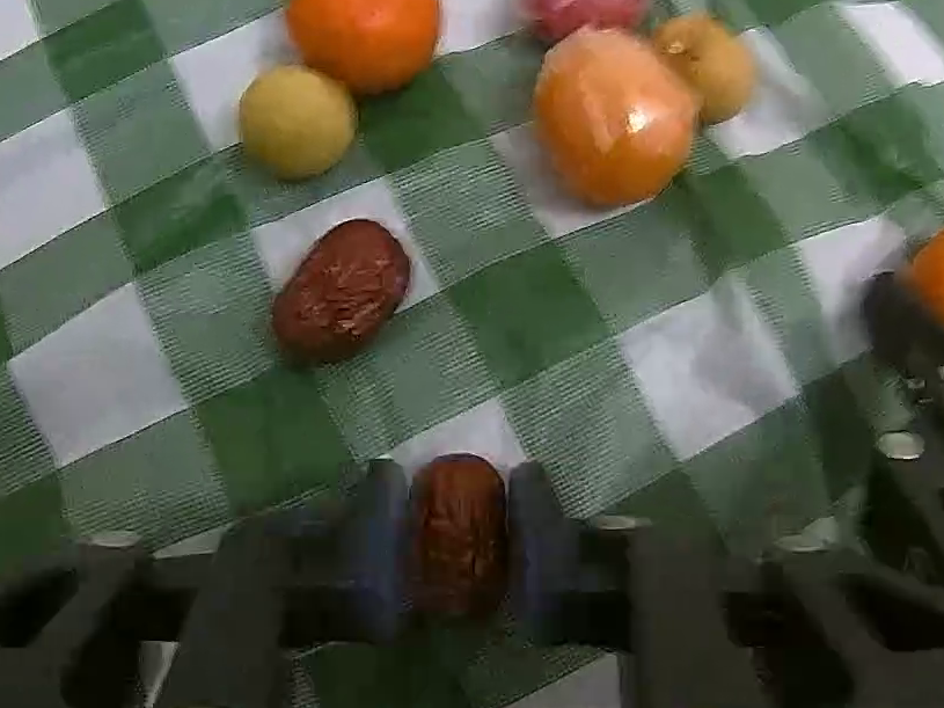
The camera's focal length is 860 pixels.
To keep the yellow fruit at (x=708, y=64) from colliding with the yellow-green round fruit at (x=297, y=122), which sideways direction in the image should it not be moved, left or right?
left
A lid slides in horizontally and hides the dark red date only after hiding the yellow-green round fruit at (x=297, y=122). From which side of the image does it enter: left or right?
left
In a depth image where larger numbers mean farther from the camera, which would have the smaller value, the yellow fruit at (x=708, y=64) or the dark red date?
the dark red date
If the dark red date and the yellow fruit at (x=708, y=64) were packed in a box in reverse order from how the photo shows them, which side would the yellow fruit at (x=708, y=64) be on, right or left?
left
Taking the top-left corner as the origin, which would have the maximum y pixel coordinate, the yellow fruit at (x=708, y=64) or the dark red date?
the dark red date
